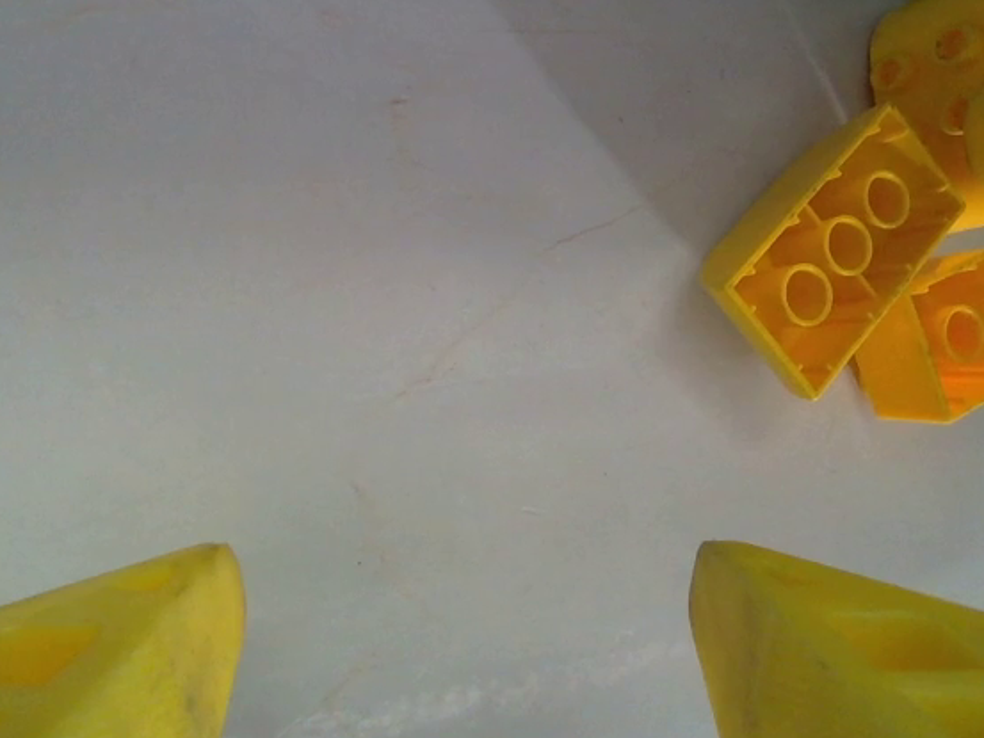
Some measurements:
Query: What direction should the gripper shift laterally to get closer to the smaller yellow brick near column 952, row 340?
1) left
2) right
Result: 2) right
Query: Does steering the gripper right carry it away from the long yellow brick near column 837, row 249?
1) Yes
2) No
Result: 2) No
